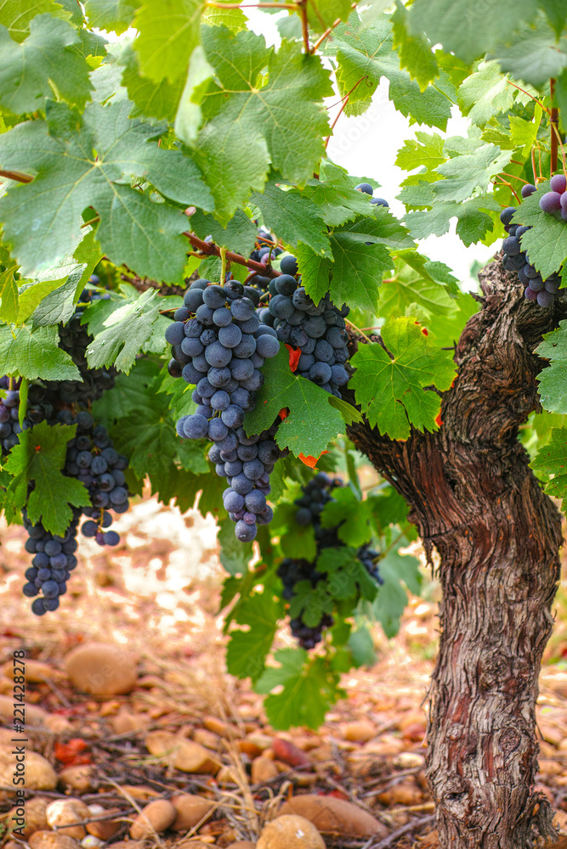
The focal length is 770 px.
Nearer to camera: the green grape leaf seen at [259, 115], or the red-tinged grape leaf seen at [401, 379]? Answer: green grape leaf
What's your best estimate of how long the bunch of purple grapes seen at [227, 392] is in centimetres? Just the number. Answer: 16.6
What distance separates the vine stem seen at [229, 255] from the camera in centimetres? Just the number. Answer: 49.8
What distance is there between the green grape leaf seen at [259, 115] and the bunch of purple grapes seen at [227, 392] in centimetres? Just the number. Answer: 16.4
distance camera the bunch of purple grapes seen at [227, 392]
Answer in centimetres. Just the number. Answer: 48.2
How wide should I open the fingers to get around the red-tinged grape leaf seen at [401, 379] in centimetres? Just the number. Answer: 8.9
